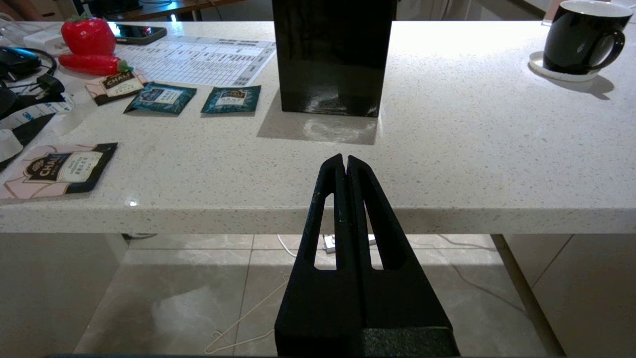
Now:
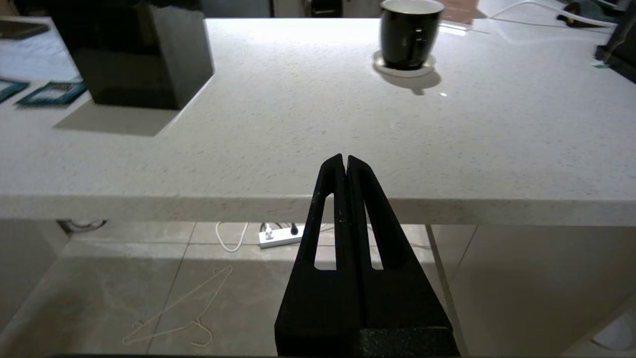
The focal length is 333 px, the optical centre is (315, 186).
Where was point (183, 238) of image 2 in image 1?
[245, 244]
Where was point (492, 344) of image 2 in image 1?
[599, 346]
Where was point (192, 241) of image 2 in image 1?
[255, 247]
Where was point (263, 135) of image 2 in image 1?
[486, 142]
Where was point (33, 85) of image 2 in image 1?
[200, 92]
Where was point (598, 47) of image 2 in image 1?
out of view
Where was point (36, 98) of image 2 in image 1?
[221, 105]
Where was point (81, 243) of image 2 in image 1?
[141, 249]
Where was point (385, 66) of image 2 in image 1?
[551, 70]
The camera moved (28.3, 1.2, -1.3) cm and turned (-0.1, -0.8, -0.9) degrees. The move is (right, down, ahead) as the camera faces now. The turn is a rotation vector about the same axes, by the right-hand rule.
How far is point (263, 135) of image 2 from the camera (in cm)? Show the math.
Match in image 1: (486, 142)
Lens distortion: small
Without the rotation = (486, 142) rotated by (0.1, 0.8, 0.9) degrees = (493, 144)
Shift in x = 493 − 263 = 230 px
Pixels from centre = 493 − 315 = 178 px
Depth = (focal length × move right − pixels from centre × move ahead) / shift = (333 × 28.3 − 178 × (-1.3)) / 230 = (9423.9 − (-231.4)) / 230 = 9655.3 / 230 = 42.0 cm
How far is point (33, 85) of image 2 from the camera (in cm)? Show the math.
Match in image 1: (200, 92)
Lens distortion: small
Without the rotation = (200, 92) rotated by (0.1, 0.8, 0.9) degrees = (207, 90)
Shift in x = 207 − 33 = 174 px
Pixels from centre = 207 − 315 = -108 px
Depth = (focal length × move right − pixels from centre × move ahead) / shift = (333 × 28.3 − (-108) × (-1.3)) / 174 = (9423.9 − 140.4) / 174 = 9283.5 / 174 = 53.4 cm
